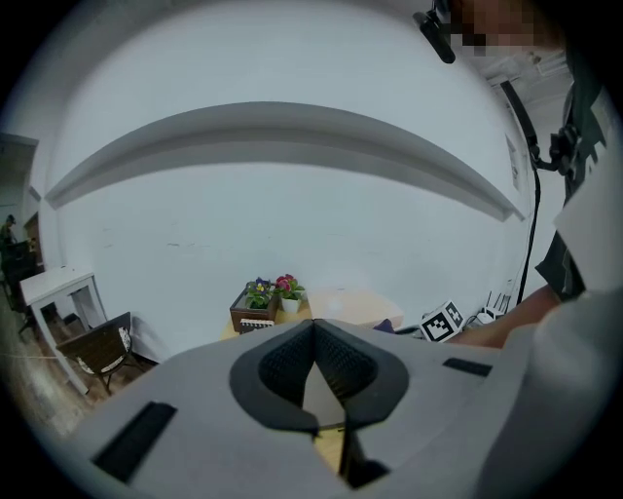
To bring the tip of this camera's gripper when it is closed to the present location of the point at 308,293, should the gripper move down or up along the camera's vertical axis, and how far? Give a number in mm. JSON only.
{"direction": "down", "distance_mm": 131}

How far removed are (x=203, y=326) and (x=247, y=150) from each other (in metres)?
0.85

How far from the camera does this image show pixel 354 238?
0.62m

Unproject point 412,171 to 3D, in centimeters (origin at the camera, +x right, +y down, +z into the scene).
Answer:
(49.2, -39.1, 60.0)

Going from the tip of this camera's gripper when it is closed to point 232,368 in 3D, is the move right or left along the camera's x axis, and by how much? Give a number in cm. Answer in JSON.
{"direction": "left", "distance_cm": 4.4}

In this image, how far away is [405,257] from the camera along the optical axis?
68.4 cm

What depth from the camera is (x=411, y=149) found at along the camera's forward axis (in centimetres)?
52.6

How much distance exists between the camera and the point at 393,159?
57.6 centimetres

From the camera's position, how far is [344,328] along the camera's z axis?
0.09 metres

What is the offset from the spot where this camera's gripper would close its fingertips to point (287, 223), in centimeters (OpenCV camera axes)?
(-11.0, -15.5, 46.2)

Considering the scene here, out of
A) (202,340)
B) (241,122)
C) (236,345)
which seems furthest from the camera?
(202,340)

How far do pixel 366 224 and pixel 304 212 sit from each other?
27.6 centimetres

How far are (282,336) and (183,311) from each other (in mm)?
855

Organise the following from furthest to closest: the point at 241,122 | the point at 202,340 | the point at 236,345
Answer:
the point at 202,340
the point at 241,122
the point at 236,345

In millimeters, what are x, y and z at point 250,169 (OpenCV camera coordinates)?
(-245, -314, 508)

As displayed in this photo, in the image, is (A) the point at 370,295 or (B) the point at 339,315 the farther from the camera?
(A) the point at 370,295

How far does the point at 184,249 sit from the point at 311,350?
71.3 cm

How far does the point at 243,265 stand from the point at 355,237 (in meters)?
0.49

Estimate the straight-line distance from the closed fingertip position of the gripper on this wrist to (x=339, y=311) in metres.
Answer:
0.41

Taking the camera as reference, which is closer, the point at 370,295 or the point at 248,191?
the point at 248,191

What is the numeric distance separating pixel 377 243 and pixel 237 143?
737mm

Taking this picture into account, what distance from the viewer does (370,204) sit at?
0.60 metres

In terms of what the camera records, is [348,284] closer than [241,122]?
No

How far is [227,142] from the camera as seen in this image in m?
0.47

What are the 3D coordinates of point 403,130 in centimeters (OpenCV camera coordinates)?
(33.7, -44.6, 40.7)

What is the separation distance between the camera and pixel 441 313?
9.13 inches

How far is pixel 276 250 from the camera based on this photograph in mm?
586
